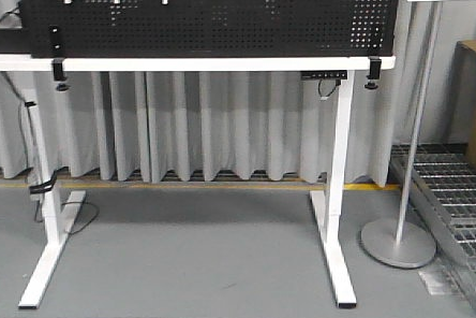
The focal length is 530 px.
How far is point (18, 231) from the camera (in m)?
2.169
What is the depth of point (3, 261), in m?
2.010
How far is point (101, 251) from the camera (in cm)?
207.7
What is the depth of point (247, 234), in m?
2.140
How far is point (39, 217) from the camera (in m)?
2.261
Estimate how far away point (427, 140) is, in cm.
258.6
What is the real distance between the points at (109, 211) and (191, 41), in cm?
102.0
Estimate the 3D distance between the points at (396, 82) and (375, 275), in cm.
79.7
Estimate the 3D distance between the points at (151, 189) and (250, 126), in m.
0.545
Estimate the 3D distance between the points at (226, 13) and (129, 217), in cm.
108.5
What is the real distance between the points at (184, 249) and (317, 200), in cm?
63.2
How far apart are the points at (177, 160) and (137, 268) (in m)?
0.611
